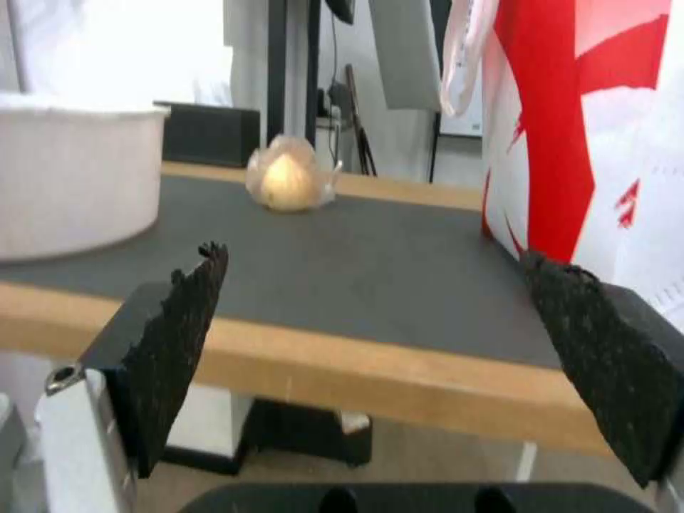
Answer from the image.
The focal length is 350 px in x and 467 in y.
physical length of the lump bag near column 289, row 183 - 13.4 centimetres
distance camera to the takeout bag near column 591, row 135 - 23.4 centimetres
